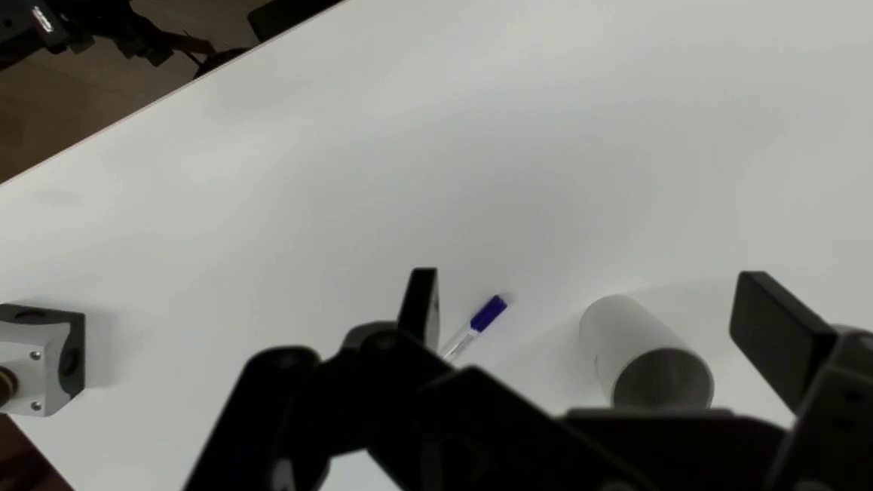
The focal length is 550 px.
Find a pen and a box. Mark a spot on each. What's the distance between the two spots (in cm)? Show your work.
Pen: pixel (488, 314), depth ≈ 53.1 cm
Box: pixel (47, 364), depth ≈ 46.8 cm
Difference in the image plane ≈ 37.4 cm
Depth difference = 53.1 − 46.8 = 6.3 cm
Distance = √(difference in the image plane² + depth difference²) = √(37.4² + 6.3²) = 37.9 cm
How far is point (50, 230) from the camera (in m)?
0.491
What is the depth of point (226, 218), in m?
0.501
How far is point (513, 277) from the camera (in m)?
0.539
